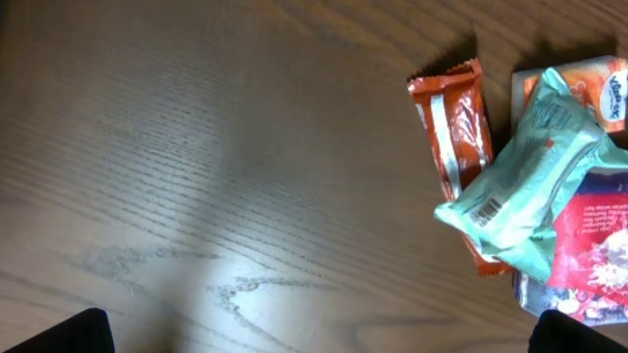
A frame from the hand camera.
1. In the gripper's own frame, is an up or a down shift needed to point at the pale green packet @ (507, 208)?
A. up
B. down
B
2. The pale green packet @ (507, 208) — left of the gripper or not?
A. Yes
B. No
B
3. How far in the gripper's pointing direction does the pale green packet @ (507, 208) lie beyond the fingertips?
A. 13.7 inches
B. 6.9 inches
B
